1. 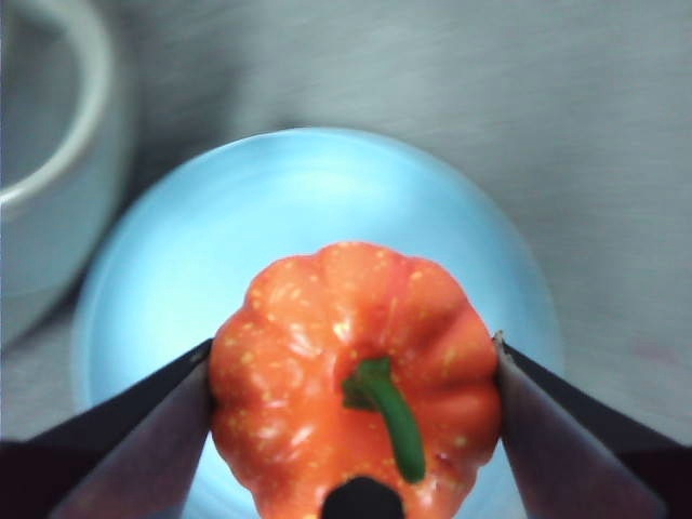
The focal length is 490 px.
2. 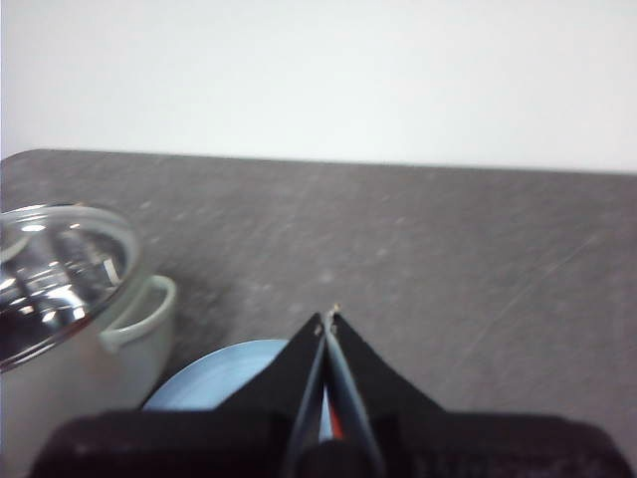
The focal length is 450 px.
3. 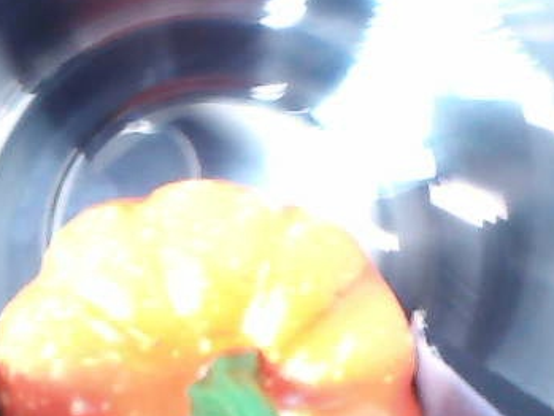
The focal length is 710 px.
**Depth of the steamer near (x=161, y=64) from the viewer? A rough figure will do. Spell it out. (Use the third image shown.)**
two hundred seventy-six millimetres

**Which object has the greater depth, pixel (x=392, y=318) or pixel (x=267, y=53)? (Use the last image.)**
pixel (x=267, y=53)

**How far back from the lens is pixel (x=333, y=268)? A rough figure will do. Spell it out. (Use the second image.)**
five hundred seventy-nine millimetres

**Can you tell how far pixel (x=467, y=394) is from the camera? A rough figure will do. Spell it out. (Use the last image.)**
one hundred six millimetres

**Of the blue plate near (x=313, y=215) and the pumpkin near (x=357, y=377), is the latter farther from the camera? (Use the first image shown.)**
nope

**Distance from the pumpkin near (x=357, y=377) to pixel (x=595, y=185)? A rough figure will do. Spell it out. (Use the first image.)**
two hundred ten millimetres

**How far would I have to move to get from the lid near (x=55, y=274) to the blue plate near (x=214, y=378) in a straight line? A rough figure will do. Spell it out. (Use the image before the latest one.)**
one hundred ninety-eight millimetres

